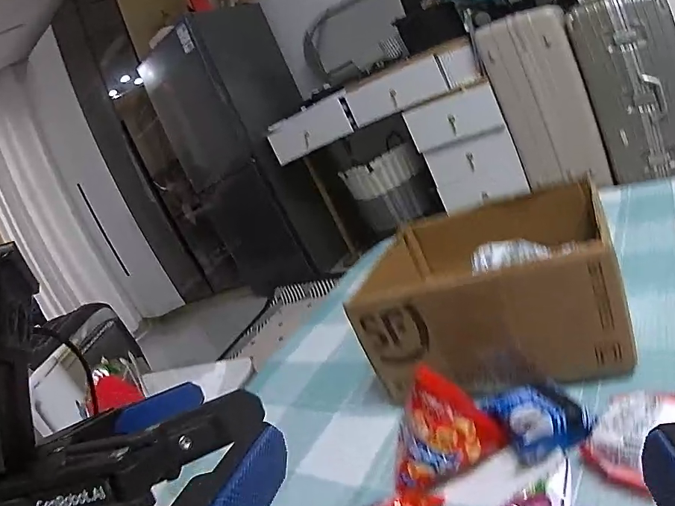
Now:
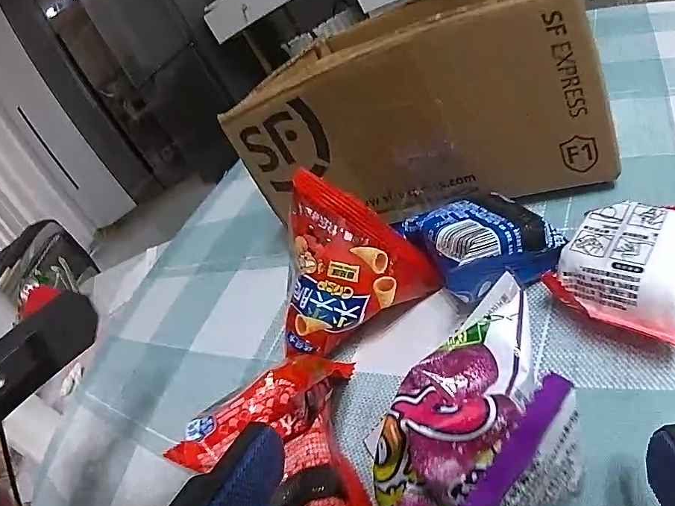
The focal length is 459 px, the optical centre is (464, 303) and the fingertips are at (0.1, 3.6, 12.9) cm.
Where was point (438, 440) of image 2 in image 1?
out of view
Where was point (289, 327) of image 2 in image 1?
[403, 470]
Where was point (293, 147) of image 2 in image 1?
[401, 335]
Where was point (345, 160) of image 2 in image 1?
[441, 350]
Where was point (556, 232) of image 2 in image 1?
[589, 414]
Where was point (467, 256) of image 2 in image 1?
[530, 431]
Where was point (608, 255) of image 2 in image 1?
[622, 433]
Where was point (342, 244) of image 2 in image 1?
[446, 417]
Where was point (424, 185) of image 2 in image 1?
[496, 371]
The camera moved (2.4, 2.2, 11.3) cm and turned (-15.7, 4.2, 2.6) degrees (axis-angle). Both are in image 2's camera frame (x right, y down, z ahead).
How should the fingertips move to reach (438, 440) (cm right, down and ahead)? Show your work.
Same point in image 1: out of view, so can't triangulate
Estimated depth: about 12.7 cm
Right of the camera = (x - centre x) * depth / focal length = (438 - 464) * 12.7 / 459 = -0.7 cm
Down from the camera = (y - centre y) * depth / focal length = (440 - 303) * 12.7 / 459 = 3.8 cm
From the fingertips = (right, down, depth) - fingertips = (-0.7, 3.8, 12.7) - (0.1, 3.6, 12.9) = (-0.8, 0.2, -0.2) cm
Is that point where the fingertips would close? yes
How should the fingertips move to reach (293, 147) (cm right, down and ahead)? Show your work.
Same point in image 1: (401, 335)
Lens distortion: too large to triangulate
Estimated depth: about 25.4 cm
Right of the camera: about -10.4 cm
Down from the camera: about -9.5 cm
From the fingertips = (right, down, depth) - fingertips = (-10.4, -9.5, 25.4) - (0.1, 3.6, 12.9) = (-10.5, -13.1, 12.5) cm
Is that point where the fingertips would close? no
